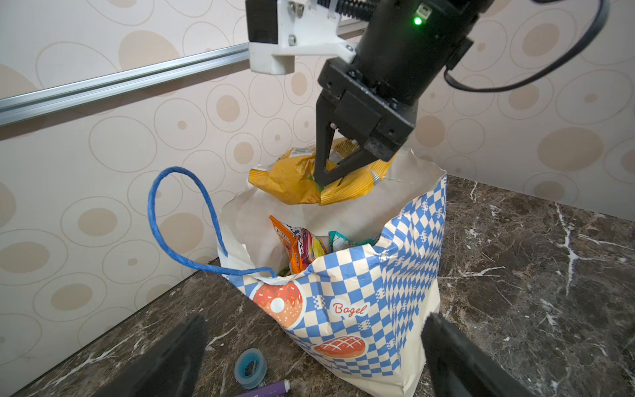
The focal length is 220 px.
alignment move for the tape roll near 251,365 in centimeters? Don't use digits.
Eleven centimetres left, then thirty-two centimetres down.
What lateral offset separates the orange packet near 295,247 from the gripper's fingertips in centimeters? Don't use digits.
Three centimetres left.
how far left-right is the bag near 395,275 relative to the hand
In centimeters, please. Don't use digits.
Eight centimetres right.
how far till the fingertips are even with the orange packet near 295,247
In centimeters, please. Don't use digits.
Twenty-three centimetres.
Range to the yellow packet near 291,178 in centimeters? Don't use digits.
Twenty-four centimetres.
